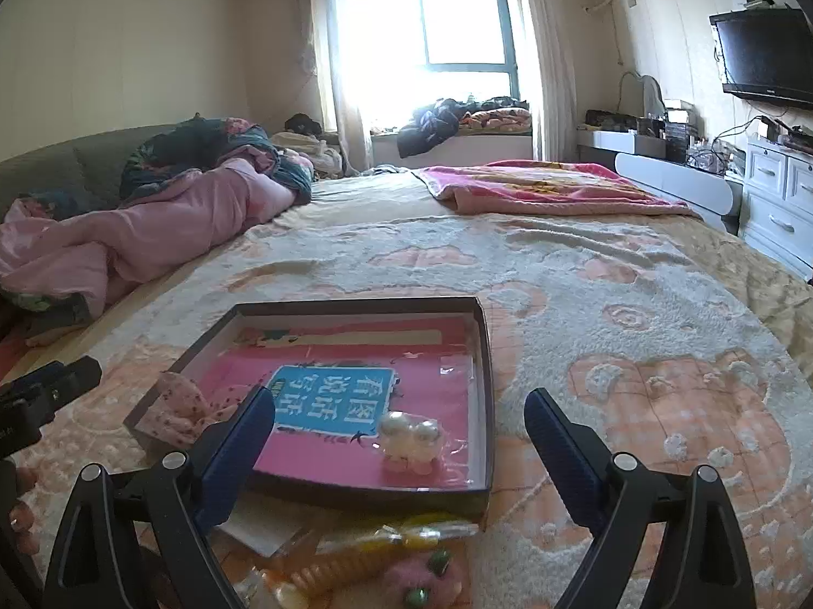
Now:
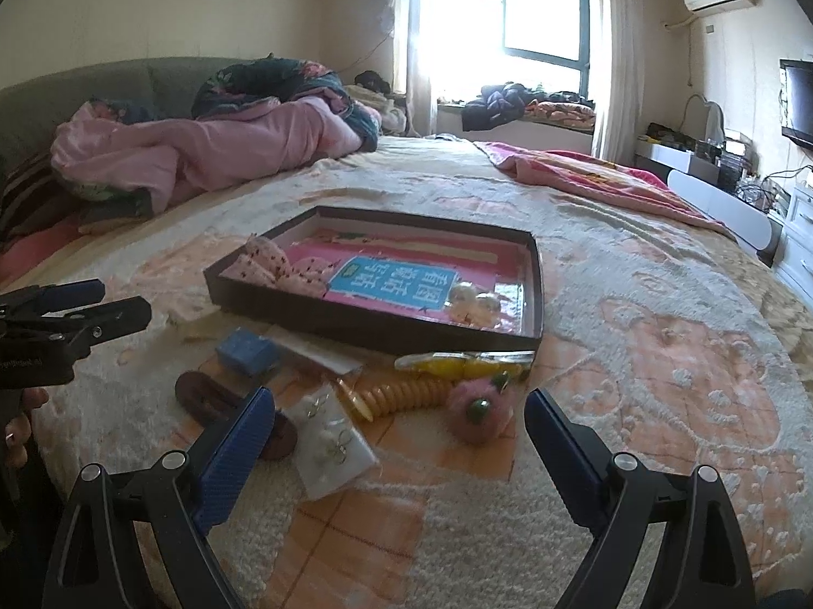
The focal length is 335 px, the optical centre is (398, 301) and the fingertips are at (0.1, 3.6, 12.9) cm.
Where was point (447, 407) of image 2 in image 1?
[384, 590]
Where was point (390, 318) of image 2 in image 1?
[314, 485]
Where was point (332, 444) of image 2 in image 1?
out of view
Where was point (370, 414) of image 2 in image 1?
[303, 602]
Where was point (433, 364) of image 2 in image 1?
[360, 548]
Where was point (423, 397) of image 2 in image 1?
[360, 574]
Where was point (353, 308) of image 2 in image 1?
[272, 476]
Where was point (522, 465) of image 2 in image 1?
out of view
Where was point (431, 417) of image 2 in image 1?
[373, 590]
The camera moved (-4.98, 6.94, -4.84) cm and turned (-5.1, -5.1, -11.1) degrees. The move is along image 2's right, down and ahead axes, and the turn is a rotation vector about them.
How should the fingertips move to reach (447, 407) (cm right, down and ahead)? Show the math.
Same point in image 1: (384, 590)
Lens distortion: too large to triangulate
Depth by eye ≈ 18.1 cm
Right of the camera ≈ 2.7 cm
Down from the camera ≈ 6.0 cm
Offset = (right, down, depth) − fingertips = (2.7, 6.0, 18.1) − (0.1, 3.6, 12.9) = (2.6, 2.4, 5.2) cm
Between the fingers? no
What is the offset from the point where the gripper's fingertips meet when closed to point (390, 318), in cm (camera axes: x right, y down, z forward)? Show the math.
Same point in image 1: (314, 485)
Lens distortion: too large to triangulate
Depth by eye ≈ 23.1 cm
Right of the camera = (x − centre x) × depth ÷ focal length = (390 − 398) × 23.1 ÷ 335 = -0.6 cm
Down from the camera = (y − centre y) × depth ÷ focal length = (318 − 301) × 23.1 ÷ 335 = 1.2 cm
Offset = (right, down, depth) − fingertips = (-0.6, 1.2, 23.1) − (0.1, 3.6, 12.9) = (-0.7, -2.4, 10.2) cm
Between the fingers? no
